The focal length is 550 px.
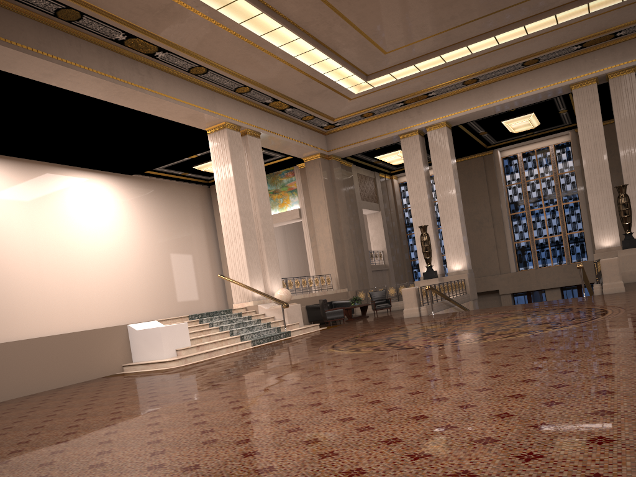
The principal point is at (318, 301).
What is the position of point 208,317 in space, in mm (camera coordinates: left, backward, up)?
(2915, -14549, -419)

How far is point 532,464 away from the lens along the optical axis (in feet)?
8.50

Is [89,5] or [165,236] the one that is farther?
[165,236]

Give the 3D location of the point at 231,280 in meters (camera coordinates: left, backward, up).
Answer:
(2.43, -15.44, 0.59)

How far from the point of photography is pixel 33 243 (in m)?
16.3

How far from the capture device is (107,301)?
1836cm

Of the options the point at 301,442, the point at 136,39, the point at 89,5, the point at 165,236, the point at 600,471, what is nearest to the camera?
the point at 600,471

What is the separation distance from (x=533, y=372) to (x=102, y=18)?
11.0 m

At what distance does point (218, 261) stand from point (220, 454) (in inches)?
813

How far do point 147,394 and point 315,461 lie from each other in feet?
15.2

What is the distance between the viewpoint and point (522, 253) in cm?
2531

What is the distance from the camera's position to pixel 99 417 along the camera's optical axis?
19.4 feet

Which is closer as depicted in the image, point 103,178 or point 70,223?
point 70,223

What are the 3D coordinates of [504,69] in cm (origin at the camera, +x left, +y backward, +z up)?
(-598, -1753, 742)

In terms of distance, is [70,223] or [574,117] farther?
[574,117]

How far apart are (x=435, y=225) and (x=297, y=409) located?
1653cm

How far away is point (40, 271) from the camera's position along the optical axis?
1640 centimetres

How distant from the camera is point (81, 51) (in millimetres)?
11572

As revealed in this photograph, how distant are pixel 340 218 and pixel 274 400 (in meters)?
16.8

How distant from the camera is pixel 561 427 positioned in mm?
3101

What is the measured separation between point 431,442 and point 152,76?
1284 centimetres

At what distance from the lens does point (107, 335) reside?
11.1 m

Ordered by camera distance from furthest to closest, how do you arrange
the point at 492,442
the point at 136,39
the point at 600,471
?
the point at 136,39 > the point at 492,442 > the point at 600,471
